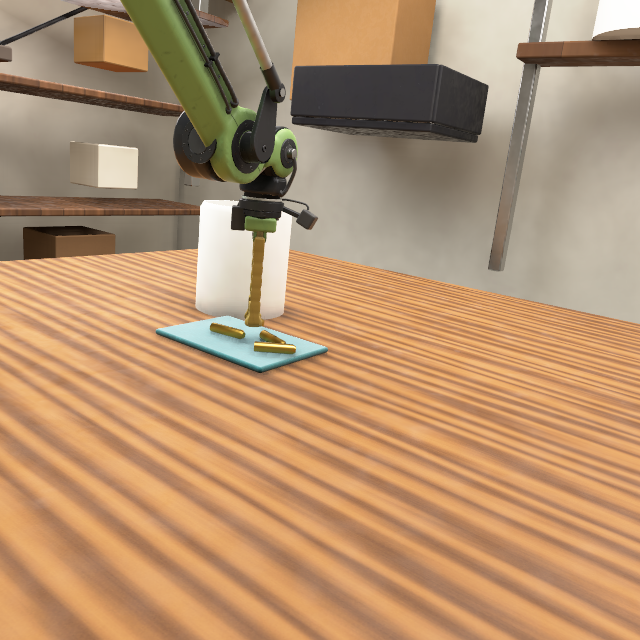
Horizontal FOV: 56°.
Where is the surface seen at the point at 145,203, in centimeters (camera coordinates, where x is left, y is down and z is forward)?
(82.8, -55.2, 282.2)

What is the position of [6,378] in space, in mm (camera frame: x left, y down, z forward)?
(397, 74, 754)

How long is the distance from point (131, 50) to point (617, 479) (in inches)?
98.82

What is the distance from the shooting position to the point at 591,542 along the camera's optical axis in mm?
533

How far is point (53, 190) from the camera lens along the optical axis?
2.990 metres

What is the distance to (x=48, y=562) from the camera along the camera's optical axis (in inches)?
17.19

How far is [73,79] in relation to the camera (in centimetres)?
294.1

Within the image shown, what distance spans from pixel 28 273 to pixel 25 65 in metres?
1.907

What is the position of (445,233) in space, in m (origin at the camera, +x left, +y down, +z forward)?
(-0.552, -0.381, 2.619)

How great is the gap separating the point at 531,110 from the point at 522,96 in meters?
0.059

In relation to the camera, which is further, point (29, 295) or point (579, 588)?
point (29, 295)

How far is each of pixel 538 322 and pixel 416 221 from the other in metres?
1.393

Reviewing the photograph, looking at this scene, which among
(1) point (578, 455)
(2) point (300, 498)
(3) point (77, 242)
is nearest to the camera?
(2) point (300, 498)

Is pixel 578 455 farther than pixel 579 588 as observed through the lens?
Yes

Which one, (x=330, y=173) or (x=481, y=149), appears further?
(x=330, y=173)

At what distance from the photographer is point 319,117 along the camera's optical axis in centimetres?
240.9

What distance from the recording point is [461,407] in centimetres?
81.6

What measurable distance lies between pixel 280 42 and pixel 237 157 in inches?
99.29

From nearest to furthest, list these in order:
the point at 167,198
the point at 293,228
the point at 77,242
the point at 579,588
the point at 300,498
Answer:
1. the point at 579,588
2. the point at 300,498
3. the point at 77,242
4. the point at 293,228
5. the point at 167,198

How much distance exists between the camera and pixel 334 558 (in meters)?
0.474

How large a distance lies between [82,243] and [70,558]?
2246 mm

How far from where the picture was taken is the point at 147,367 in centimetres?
84.2

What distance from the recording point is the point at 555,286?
2371mm
